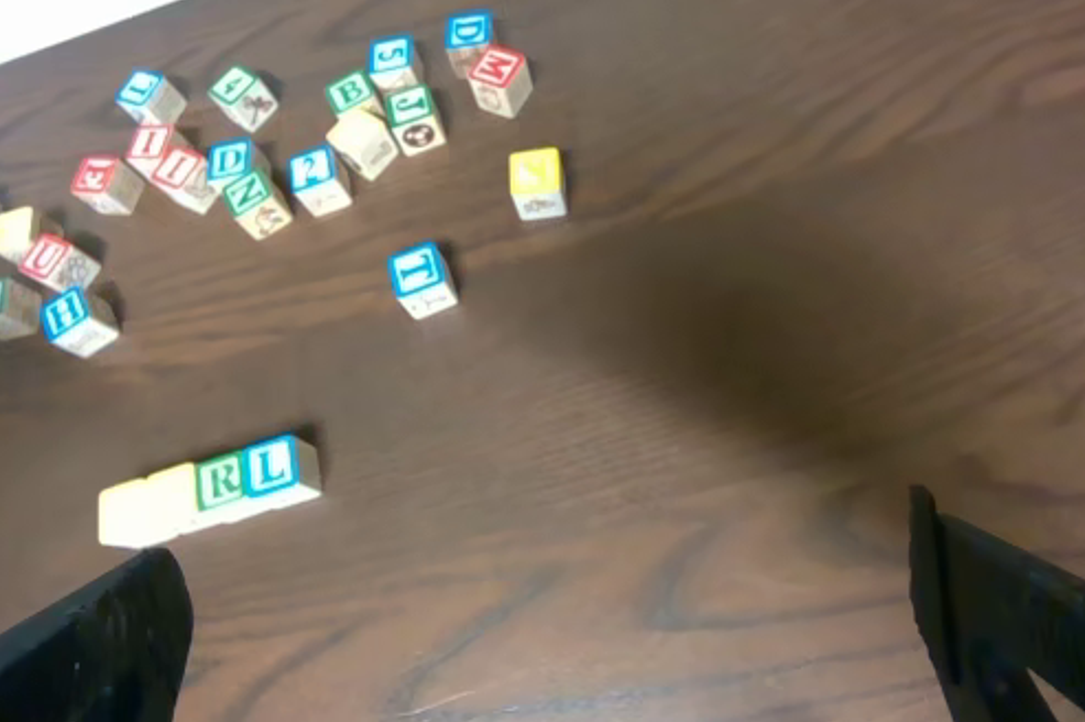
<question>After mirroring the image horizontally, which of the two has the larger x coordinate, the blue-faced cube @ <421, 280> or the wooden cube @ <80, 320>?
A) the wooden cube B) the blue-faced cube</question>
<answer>A</answer>
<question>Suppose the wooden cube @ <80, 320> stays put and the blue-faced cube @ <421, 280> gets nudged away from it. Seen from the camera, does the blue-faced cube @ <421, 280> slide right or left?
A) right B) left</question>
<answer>A</answer>
